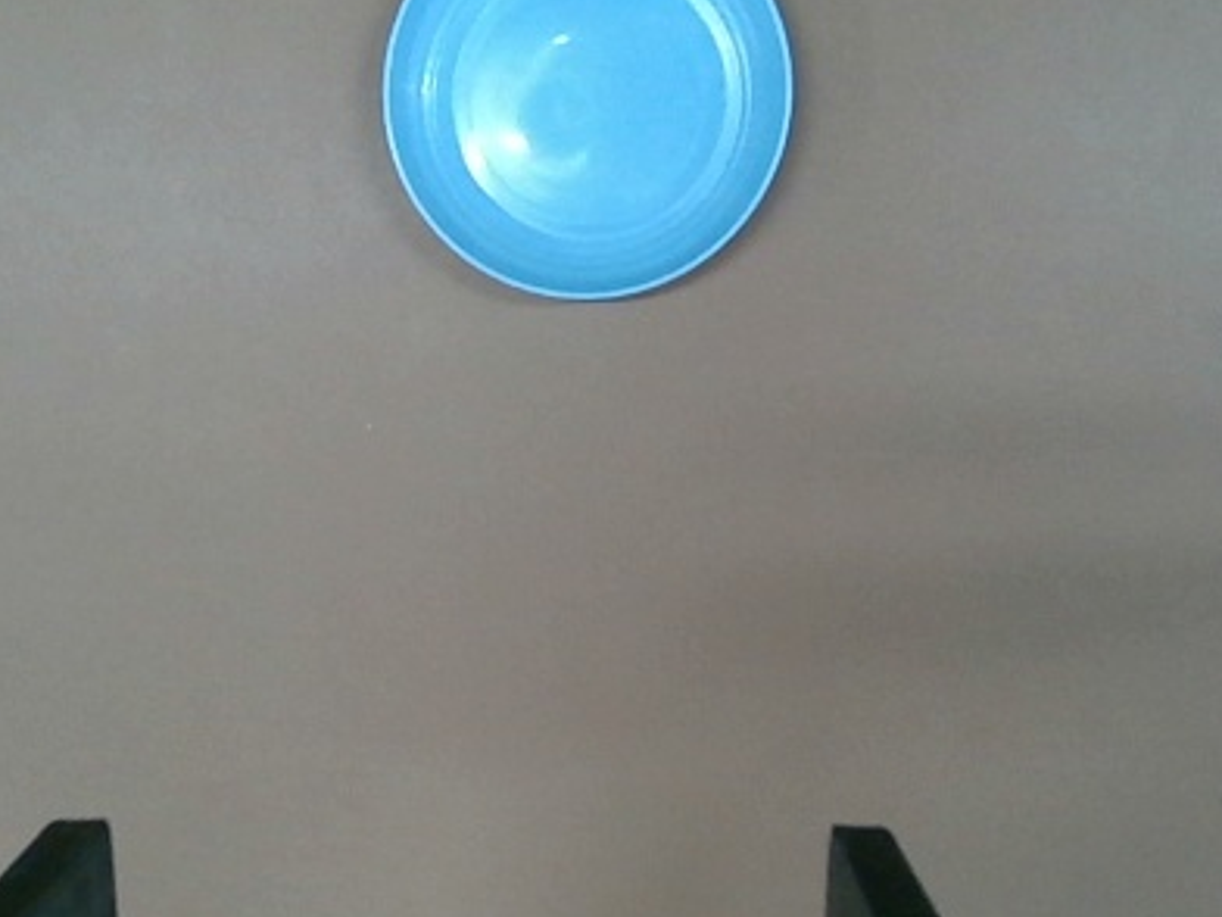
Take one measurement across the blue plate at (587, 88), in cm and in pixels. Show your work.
Physical size ≈ 20.2 cm
Edges: (381, 92), (796, 92)
Size in pixels = 796 − 381 = 415 px
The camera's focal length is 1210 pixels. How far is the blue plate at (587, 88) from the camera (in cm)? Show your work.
Distance from the camera = focal length × physical size ÷ size in pixels = 1210 × 20.2 ÷ 415 = 58.9 cm
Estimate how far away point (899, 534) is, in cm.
63.1
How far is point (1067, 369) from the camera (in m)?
0.616
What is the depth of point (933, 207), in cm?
60.9
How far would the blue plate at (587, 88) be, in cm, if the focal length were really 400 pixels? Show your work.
Distance from the camera = focal length × physical size ÷ size in pixels = 400 × 20.2 ÷ 415 = 19.5 cm
